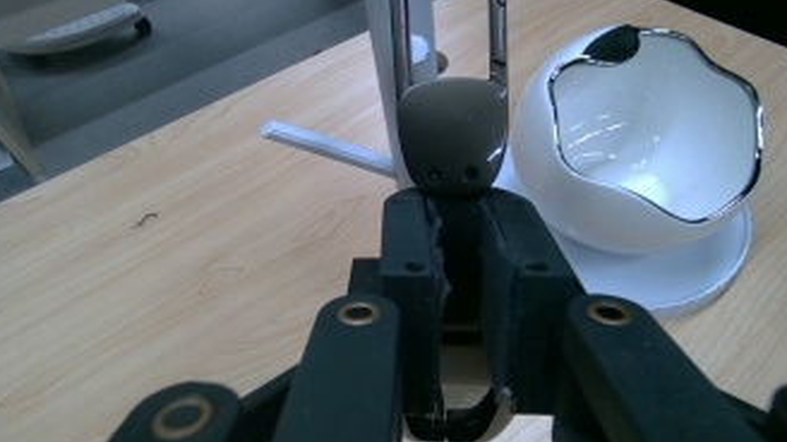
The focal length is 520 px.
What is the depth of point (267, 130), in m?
0.187
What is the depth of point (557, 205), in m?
0.283
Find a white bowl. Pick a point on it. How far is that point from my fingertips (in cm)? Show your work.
Where the fingertips would meet: at (445, 236), depth: about 11.4 cm
White bowl: at (639, 126), depth: about 33.9 cm
Ahead = object depth - fingertip depth = 33.9 - 11.4 = 22.5 cm
Right of the fingertips: about 14.6 cm
Down from the fingertips: about -5.7 cm
Total distance = sqrt(ahead^2 + right^2 + down^2) = sqrt(22.5^2 + 14.6^2 + (-5.7)^2) = 27.4 cm
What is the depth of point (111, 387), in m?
0.301
